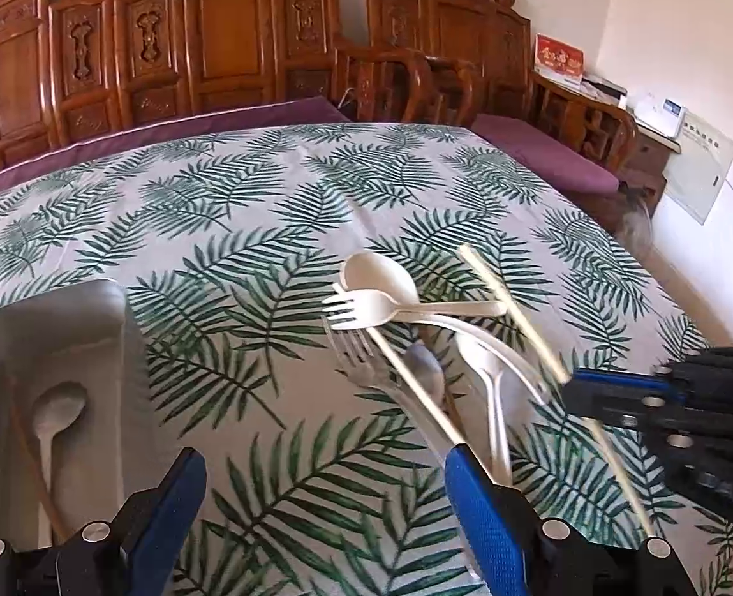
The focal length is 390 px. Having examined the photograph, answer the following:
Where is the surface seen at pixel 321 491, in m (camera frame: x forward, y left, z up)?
(0.182, 0.022, -0.099)

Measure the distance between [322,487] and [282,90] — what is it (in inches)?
47.97

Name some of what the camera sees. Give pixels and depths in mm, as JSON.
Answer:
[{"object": "tray", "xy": [8, 337], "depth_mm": 183}, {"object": "plastic utensils", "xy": [390, 299], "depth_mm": 253}]

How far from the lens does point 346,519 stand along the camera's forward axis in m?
0.173

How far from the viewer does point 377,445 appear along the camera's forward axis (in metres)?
0.207

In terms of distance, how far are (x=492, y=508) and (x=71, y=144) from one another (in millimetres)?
1362

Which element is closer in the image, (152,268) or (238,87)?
(152,268)

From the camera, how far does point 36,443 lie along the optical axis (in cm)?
16.4

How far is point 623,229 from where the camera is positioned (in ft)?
4.684

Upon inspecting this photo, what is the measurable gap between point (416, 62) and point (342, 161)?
15.32 inches

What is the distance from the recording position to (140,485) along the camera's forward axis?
137mm

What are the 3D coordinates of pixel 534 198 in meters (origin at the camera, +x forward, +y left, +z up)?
(0.505, -0.236, 0.143)

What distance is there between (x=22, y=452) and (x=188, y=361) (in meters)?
0.131

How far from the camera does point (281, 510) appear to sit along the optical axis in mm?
171

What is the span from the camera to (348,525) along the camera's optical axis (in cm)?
17.1

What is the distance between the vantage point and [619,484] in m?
0.199

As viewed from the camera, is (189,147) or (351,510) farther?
(189,147)

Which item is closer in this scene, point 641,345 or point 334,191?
point 641,345
